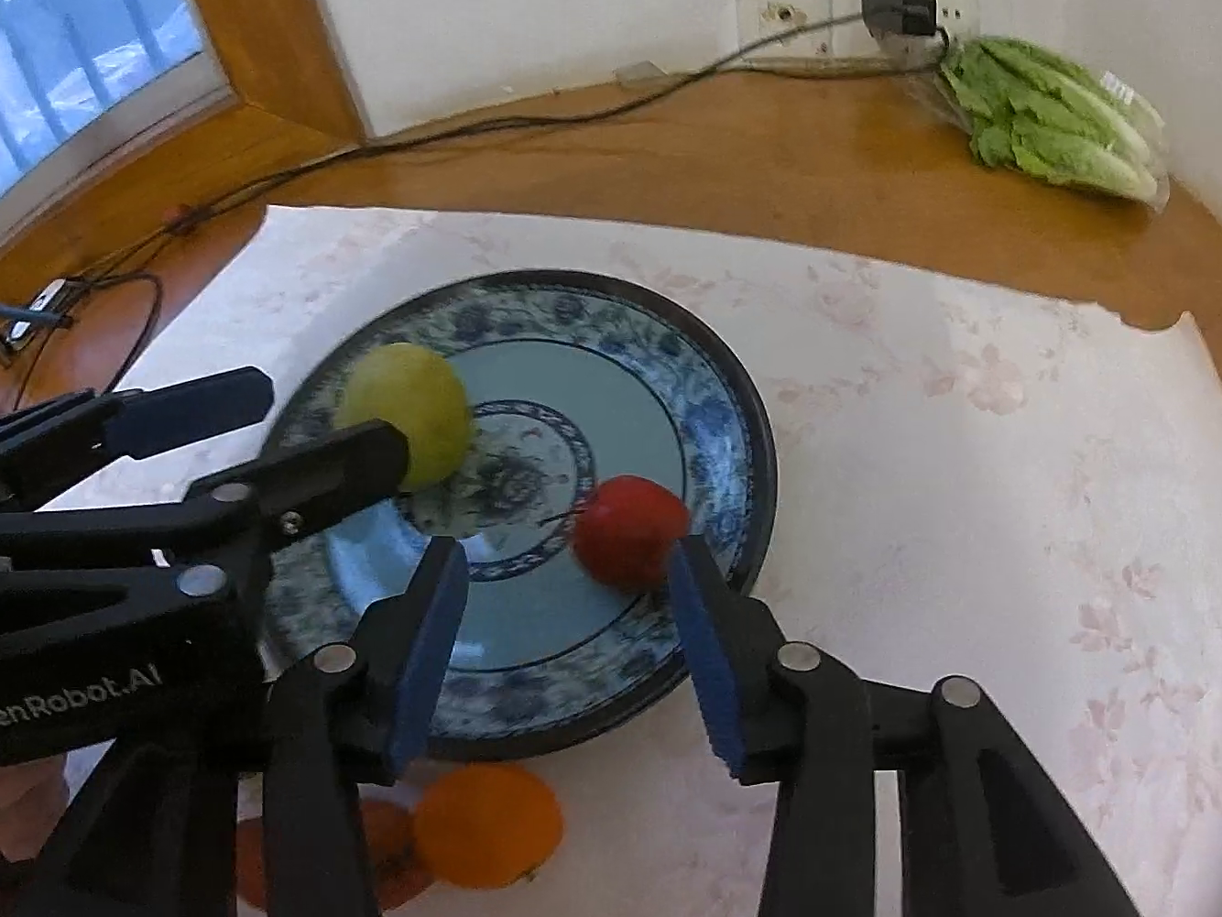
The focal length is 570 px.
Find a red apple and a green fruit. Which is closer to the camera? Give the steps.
Red apple: pixel (627, 524), depth ≈ 13.7 cm
Green fruit: pixel (409, 387), depth ≈ 16.0 cm
Depths: 13.7 < 16.0
Closer: red apple
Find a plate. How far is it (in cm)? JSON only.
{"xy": [593, 379], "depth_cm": 20.1}
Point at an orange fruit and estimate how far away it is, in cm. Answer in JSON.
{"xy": [490, 822], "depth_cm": 9.5}
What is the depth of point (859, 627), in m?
0.135
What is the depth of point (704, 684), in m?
0.086
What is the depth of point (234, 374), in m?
0.155
